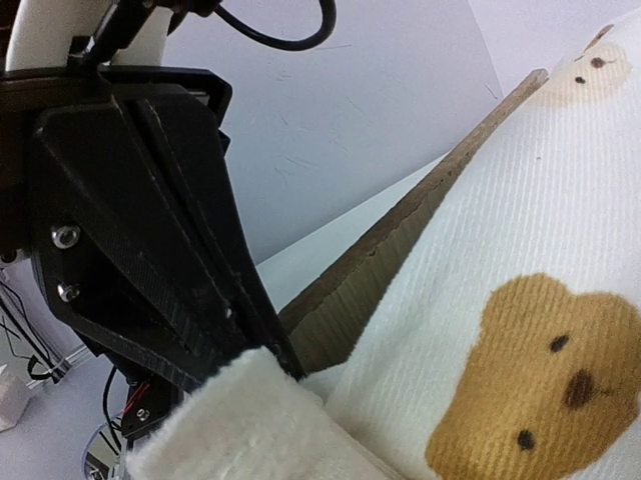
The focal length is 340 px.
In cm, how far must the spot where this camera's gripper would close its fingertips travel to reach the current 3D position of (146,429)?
29.4

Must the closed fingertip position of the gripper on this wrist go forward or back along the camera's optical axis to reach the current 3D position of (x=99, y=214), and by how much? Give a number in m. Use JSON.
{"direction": "back", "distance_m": 0.035}

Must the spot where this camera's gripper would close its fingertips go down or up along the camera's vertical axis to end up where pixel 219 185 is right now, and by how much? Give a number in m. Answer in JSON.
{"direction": "up", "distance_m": 0.065}

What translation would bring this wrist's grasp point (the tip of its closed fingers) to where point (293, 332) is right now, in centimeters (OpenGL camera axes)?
(-0.7, 2.2, -1.3)

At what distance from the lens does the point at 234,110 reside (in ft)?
1.621

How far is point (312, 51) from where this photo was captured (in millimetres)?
498

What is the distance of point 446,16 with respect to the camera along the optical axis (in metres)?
0.542

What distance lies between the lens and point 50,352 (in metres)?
0.469

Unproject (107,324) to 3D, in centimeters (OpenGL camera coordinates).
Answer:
(-5.6, -2.3, -8.1)

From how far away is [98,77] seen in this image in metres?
0.073

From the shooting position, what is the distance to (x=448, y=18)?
54.4 cm

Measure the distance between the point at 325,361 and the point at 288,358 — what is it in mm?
42

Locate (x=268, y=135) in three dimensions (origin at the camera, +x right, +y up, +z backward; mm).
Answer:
(-71, 167, -521)

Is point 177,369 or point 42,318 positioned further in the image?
point 42,318

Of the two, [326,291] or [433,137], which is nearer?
[326,291]

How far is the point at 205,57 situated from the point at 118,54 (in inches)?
17.72

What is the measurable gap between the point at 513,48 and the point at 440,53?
5.70 inches

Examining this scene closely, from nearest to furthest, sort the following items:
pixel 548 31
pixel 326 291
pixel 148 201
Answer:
pixel 148 201
pixel 326 291
pixel 548 31

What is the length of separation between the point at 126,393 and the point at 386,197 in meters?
0.492

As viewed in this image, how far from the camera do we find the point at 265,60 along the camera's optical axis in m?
0.482

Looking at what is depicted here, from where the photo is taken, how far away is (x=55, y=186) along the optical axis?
0.058m

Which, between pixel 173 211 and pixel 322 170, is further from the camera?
pixel 322 170

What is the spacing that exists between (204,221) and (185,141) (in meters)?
0.023

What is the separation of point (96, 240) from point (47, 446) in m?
0.491

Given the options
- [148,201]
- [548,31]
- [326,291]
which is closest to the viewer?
[148,201]

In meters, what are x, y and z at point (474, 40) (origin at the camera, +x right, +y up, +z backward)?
(0.328, 0.412, -0.571)

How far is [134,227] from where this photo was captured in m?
0.063
